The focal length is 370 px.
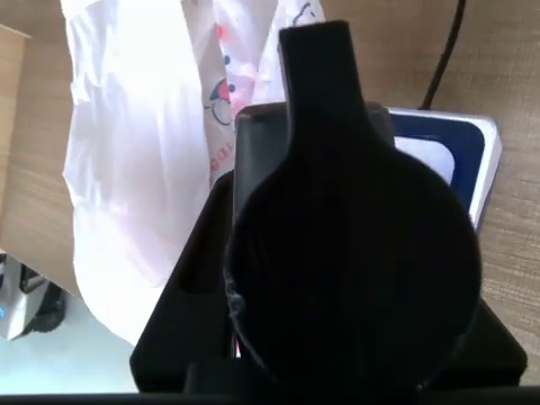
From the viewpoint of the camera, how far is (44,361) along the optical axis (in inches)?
65.33

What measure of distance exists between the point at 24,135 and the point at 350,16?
1.621ft

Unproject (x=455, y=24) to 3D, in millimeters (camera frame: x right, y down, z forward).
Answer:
(124, -120, 245)

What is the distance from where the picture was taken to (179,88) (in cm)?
32.7

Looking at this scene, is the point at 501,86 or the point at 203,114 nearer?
the point at 501,86

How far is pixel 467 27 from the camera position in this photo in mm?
242

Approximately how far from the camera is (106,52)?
0.320 metres

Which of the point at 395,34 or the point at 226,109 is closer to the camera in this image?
the point at 395,34

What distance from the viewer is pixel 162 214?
34.5 centimetres

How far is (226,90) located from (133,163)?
0.113 m

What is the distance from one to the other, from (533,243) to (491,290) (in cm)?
3.7

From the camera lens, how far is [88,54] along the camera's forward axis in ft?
1.049

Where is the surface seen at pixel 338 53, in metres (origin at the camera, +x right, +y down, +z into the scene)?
(0.012, -0.027, 0.067)

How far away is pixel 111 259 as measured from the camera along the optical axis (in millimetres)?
300

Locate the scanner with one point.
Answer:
(459, 152)

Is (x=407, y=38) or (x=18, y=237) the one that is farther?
(x=18, y=237)

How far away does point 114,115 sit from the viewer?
34.6 centimetres

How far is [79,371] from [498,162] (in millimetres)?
1758

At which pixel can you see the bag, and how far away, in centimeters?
(134, 169), 34.7 centimeters
